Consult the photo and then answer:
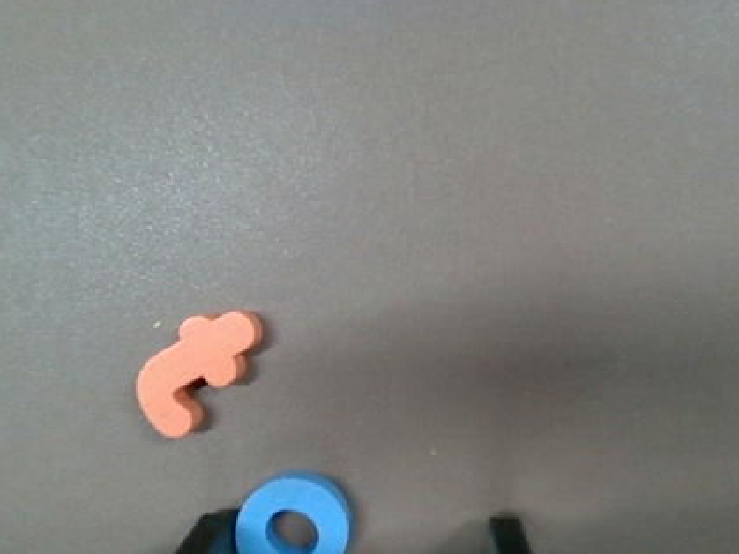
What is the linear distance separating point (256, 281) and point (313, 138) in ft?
0.12

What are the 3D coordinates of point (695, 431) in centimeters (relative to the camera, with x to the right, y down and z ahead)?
(7.6, 3.6, 15.2)

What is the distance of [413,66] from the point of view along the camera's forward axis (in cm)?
15.7

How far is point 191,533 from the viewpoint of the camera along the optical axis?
0.14m

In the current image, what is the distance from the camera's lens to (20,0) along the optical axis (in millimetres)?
161

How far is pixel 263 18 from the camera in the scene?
0.520 ft

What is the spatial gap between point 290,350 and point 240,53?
0.07m

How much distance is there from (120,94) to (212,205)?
0.108 ft

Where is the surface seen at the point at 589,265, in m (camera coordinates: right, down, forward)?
(0.051, -0.003, 0.154)

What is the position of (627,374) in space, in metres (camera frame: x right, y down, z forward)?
(0.059, 0.023, 0.153)

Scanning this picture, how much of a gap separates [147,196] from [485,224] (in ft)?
0.26

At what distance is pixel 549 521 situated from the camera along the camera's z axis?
0.505 ft

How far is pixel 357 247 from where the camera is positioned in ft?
0.52

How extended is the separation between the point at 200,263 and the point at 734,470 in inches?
5.23

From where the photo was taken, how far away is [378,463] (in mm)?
156

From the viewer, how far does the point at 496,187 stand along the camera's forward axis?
0.15 meters

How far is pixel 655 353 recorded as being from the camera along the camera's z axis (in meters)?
0.15

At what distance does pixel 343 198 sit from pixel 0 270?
0.264 feet
